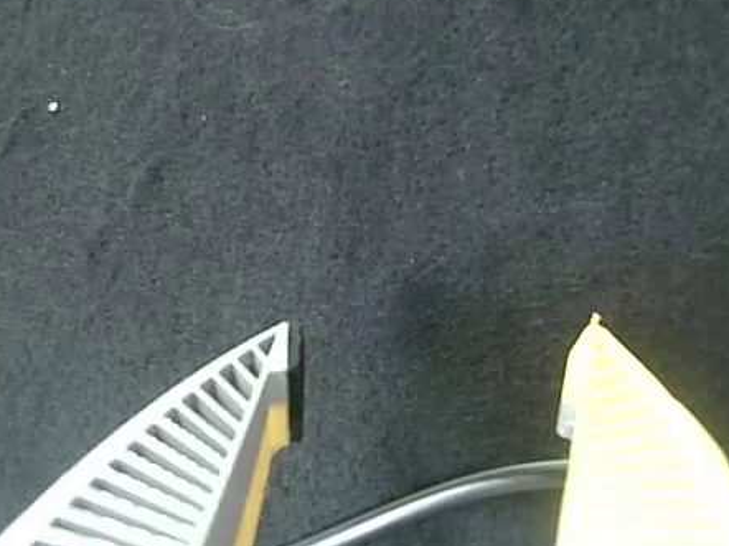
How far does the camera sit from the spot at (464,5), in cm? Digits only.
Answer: 13.9
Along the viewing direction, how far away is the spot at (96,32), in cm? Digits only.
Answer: 15.8
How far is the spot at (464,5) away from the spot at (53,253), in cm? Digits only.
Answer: 10.0
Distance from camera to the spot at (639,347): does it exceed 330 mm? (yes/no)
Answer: no
